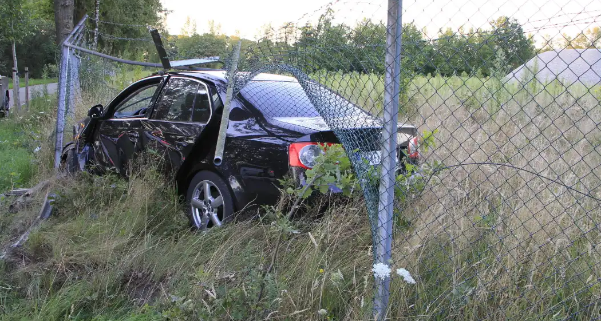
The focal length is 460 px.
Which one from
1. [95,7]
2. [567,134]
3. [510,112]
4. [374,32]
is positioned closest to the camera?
[374,32]

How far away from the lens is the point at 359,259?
291cm

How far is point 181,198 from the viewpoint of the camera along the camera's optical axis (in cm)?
422

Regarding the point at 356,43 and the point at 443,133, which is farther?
the point at 443,133

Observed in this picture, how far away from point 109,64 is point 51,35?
3314cm

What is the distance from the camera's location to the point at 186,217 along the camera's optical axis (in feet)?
13.1

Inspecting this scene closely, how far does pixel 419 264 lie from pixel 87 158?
14.0 ft

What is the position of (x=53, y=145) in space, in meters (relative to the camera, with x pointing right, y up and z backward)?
(-3.56, 0.22, -6.65)

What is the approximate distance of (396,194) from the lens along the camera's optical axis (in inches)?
106

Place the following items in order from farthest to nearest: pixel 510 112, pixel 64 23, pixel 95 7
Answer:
pixel 95 7 > pixel 64 23 > pixel 510 112

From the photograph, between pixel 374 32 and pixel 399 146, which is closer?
pixel 374 32

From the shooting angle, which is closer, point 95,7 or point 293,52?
point 293,52

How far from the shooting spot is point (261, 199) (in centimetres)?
345

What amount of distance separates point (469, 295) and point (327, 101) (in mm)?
1471

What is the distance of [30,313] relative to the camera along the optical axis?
2798mm

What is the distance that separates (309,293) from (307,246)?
43 cm

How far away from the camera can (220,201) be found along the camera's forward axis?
149 inches

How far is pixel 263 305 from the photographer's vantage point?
2.53 meters

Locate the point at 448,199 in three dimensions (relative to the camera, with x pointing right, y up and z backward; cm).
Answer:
(110, -29, -343)

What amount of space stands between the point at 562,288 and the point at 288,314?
1.50 meters

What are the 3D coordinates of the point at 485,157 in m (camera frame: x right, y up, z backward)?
(1.75, 0.03, -4.38)

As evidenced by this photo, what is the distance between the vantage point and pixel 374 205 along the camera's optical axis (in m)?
2.50

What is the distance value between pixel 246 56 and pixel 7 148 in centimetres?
623
